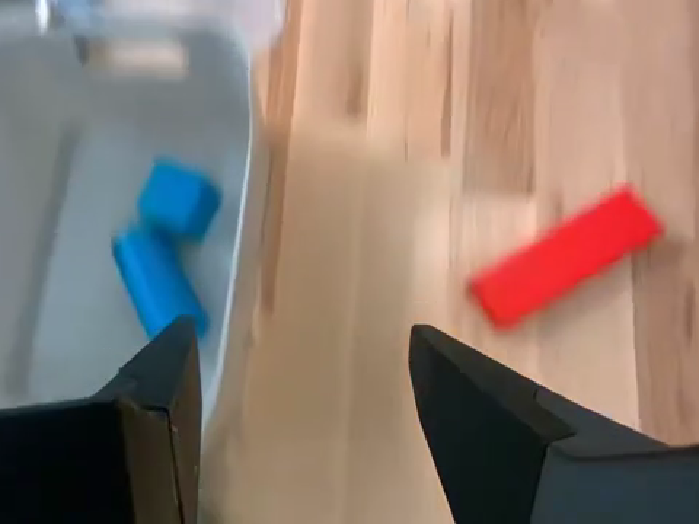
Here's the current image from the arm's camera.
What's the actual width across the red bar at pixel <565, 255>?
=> 3.0 centimeters
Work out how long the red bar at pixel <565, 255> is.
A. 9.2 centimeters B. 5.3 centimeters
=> A.
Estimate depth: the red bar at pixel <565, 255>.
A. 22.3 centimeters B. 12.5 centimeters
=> A.
